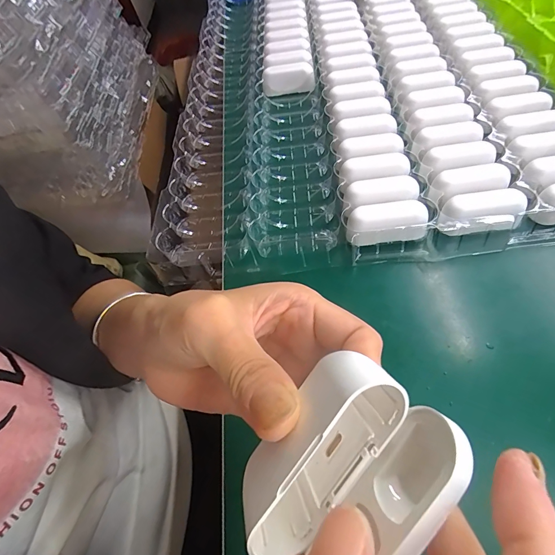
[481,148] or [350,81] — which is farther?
[350,81]

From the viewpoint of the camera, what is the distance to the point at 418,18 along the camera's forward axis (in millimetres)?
409

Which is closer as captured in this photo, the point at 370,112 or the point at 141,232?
the point at 370,112

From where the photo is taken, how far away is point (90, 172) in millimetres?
845

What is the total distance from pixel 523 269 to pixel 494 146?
11.2 cm

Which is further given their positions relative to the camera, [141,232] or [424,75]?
[141,232]

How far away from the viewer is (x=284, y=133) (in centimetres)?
36.8

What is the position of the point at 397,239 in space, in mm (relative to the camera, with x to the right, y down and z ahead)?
(98, -31, 262)

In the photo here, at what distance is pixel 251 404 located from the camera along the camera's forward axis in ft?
0.376

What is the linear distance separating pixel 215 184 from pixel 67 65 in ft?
2.003

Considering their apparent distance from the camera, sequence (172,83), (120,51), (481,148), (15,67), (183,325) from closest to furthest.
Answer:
1. (183,325)
2. (481,148)
3. (15,67)
4. (120,51)
5. (172,83)

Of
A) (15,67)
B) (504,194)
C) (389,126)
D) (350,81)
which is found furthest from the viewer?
(15,67)

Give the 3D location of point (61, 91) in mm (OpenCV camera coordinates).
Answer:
(-405, -357, 670)

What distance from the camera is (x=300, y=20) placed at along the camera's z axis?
458mm

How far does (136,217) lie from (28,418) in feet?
2.852

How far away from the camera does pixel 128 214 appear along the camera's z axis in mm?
985

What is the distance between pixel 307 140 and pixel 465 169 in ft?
0.548

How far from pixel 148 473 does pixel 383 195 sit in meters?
0.300

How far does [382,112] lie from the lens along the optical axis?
32.3 cm

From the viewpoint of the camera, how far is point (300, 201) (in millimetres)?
311

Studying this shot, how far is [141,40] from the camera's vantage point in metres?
1.111

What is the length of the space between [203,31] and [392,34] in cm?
26.4

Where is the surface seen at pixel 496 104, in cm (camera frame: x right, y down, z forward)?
(21.0, -16.6, 29.7)
